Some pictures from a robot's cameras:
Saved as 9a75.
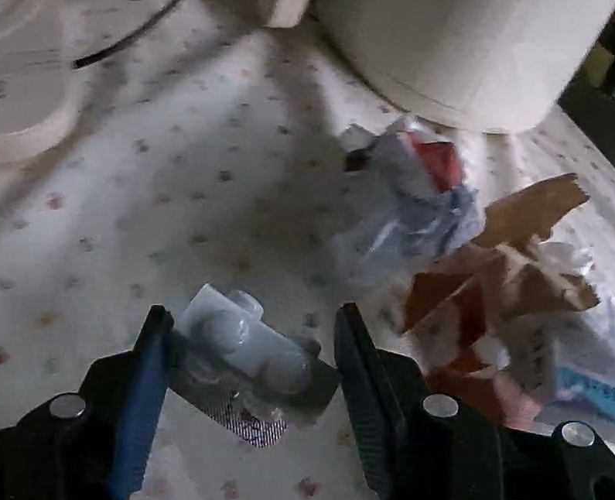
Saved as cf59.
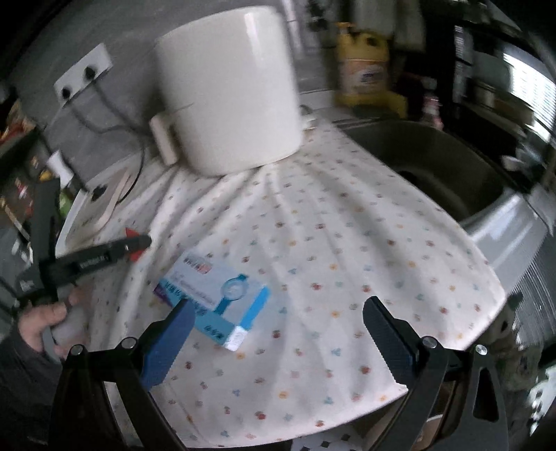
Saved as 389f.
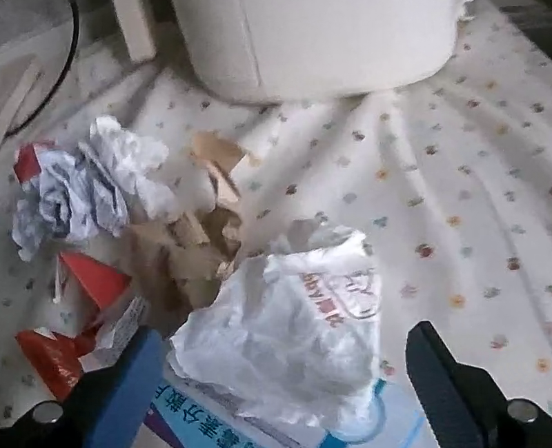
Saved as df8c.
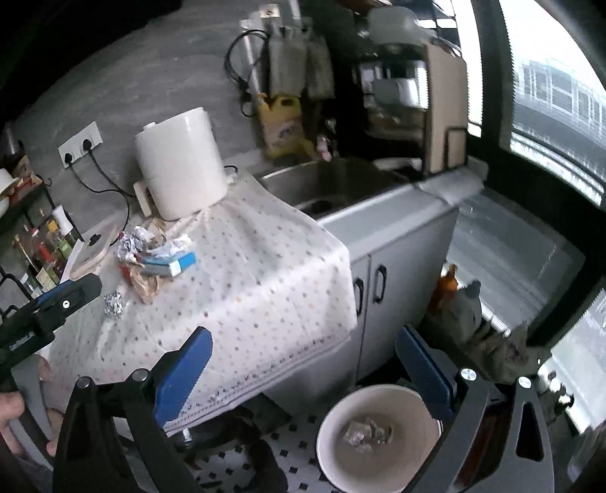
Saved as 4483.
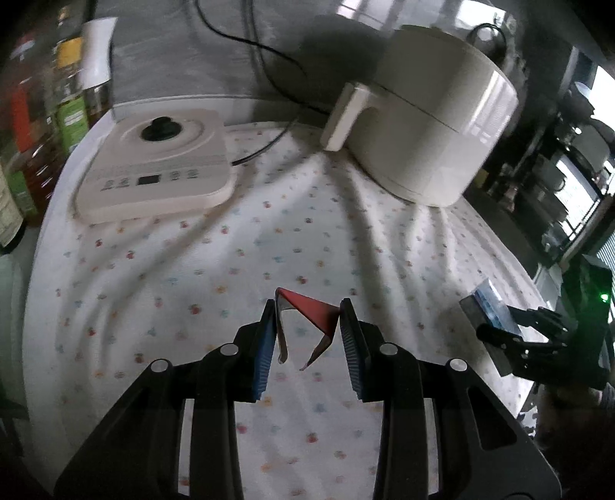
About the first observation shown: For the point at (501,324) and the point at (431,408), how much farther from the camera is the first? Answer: Looks like 149 millimeters.
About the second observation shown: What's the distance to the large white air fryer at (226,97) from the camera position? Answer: It's roughly 228 millimeters from the lens.
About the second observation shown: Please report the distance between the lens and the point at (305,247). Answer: About 218 millimeters.
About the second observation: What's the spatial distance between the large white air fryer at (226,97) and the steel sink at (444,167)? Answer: Straight line: 500 millimeters.
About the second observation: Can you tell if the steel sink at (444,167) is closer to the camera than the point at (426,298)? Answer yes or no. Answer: no
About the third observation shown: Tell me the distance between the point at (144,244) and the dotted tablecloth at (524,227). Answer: Estimated: 189 millimeters.
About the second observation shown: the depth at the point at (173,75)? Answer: 195 millimeters or so.
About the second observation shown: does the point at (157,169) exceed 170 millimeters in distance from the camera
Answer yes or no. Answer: yes
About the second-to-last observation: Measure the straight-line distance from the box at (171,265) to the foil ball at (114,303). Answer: They're about 136 millimeters apart.
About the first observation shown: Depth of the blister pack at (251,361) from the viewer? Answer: 109 millimeters.
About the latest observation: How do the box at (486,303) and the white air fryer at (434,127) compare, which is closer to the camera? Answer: The box sits closer.
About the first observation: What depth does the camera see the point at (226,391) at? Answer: That's 111 millimeters.
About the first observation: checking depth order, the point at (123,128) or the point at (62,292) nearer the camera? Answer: It looks like the point at (62,292) is nearer.
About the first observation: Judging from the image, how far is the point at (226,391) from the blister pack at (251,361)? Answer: It's about 11 millimeters.
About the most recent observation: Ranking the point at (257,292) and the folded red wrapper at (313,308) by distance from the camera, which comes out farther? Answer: The farther one is the point at (257,292).
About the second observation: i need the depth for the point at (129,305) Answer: That's 204 millimeters.
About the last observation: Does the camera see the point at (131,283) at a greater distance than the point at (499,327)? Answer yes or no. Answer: no
